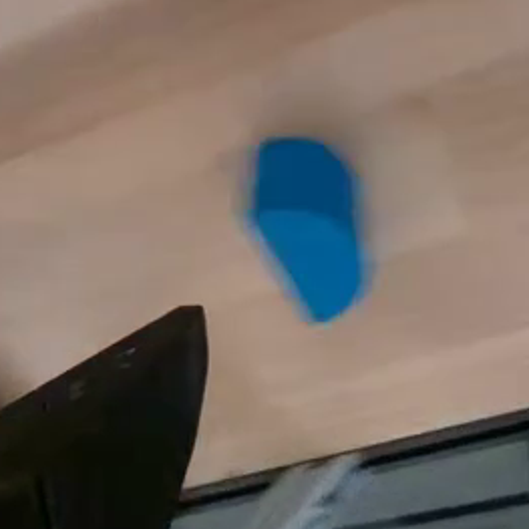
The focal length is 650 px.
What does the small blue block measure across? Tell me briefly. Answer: Best guess: 1.0 inches.
